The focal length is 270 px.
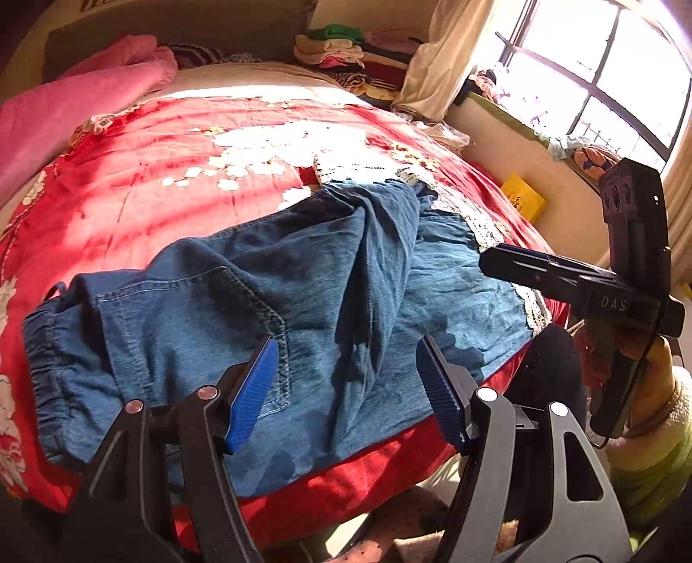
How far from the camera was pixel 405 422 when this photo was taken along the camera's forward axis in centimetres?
15.8

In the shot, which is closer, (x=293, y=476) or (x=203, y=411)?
(x=203, y=411)

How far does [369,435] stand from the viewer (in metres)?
0.145

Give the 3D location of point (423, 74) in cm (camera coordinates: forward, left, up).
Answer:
(139.7, -54.3, 140.1)

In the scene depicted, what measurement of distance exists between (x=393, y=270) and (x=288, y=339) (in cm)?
10.4

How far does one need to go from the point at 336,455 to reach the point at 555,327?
368 millimetres

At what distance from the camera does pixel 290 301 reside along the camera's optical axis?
166mm

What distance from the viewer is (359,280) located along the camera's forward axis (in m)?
0.201

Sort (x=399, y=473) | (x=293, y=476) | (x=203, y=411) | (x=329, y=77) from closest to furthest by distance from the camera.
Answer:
(x=203, y=411) < (x=293, y=476) < (x=399, y=473) < (x=329, y=77)

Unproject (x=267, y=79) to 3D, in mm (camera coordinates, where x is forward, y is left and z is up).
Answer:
(845, 318, 814)

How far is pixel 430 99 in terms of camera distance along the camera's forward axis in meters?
1.431

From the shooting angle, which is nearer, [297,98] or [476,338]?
[476,338]

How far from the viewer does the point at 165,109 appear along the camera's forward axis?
38.4cm

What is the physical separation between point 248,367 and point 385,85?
6.466 ft

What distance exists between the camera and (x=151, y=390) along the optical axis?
0.343 ft

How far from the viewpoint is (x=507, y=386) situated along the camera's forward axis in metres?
0.257

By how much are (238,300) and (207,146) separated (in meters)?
0.284
